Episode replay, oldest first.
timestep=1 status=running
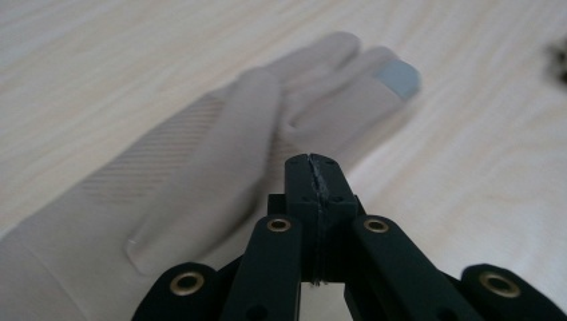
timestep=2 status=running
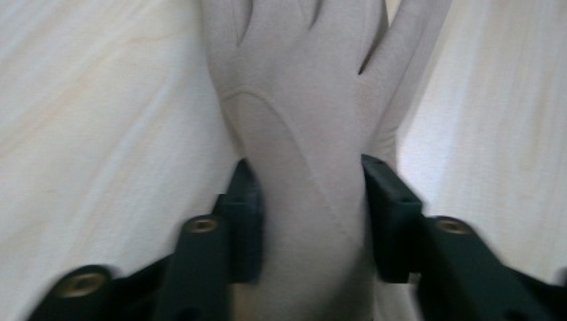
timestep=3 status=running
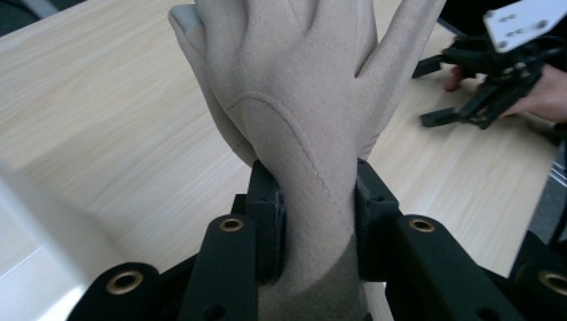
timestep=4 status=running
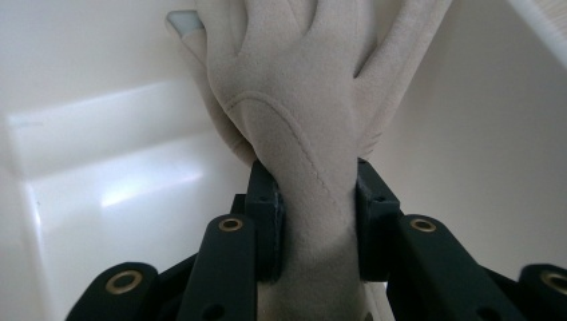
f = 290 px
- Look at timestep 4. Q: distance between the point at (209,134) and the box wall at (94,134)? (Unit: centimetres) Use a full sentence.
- The vector from the point at (209,134) to the box wall at (94,134) has a length of 8 centimeters.
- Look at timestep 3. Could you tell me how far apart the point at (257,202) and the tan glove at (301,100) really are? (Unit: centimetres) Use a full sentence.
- The point at (257,202) and the tan glove at (301,100) sit about 3 centimeters from each other.
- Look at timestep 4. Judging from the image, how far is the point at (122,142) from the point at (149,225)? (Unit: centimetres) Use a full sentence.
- A string stretched from the point at (122,142) to the point at (149,225) would measure 6 centimeters.
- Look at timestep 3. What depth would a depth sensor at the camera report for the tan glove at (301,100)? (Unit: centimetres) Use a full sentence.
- Judging by eye, the tan glove at (301,100) is 9 centimeters from the camera.
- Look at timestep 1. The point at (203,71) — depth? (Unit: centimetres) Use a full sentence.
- Judging by eye, the point at (203,71) is 18 centimeters from the camera.
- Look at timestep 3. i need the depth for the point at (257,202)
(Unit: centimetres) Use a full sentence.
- The camera depth at the point at (257,202) is 8 centimeters.
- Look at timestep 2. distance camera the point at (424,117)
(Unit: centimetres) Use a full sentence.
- Judging by eye, the point at (424,117) is 13 centimeters from the camera.
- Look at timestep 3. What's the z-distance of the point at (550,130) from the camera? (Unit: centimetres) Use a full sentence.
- The point at (550,130) lies at roughly 41 centimeters from the camera.
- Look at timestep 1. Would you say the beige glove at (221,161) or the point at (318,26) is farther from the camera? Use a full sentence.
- Depth comparison of the beige glove at (221,161) and the point at (318,26): the farther is the point at (318,26).
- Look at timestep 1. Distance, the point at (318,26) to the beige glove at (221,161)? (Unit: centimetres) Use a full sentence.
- The distance of the point at (318,26) from the beige glove at (221,161) is about 13 centimeters.
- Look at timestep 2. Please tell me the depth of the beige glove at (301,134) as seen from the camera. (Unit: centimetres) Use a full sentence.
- Relative to the camera, the beige glove at (301,134) sits at a depth of 9 centimeters.
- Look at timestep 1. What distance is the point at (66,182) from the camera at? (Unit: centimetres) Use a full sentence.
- The point at (66,182) lies at roughly 15 centimeters from the camera.
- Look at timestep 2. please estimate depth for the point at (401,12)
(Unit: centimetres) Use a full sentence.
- The depth of the point at (401,12) is 13 centimeters.
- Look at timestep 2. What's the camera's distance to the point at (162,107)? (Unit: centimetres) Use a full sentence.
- Seen from the camera, the point at (162,107) lies at a depth of 12 centimeters.
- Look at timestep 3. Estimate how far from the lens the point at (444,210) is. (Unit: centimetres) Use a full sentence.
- The estimated depth of the point at (444,210) from the camera is 33 centimeters.
